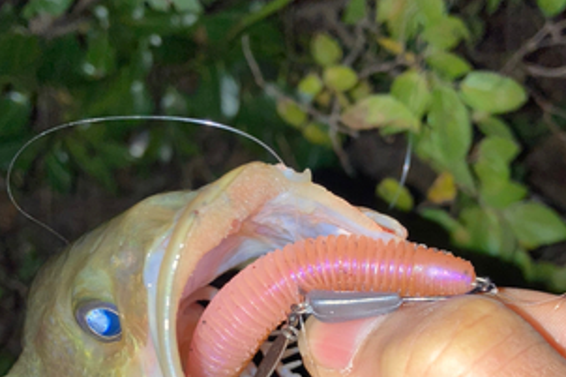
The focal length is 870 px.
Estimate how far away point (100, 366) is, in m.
0.17
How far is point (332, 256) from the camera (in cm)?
15.6
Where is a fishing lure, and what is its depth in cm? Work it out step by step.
Position in the image: (317, 295)
Edge pixels: (190, 347), (467, 261)
Size in the image = sqrt((467 - 190)**2 + (347 - 261)**2) = 290 px
Physical size ~ 5.4 cm
Depth = focal length * physical size / size in the image = 870 * 5.4 / 290 = 16.2 cm
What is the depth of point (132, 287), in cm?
16.3
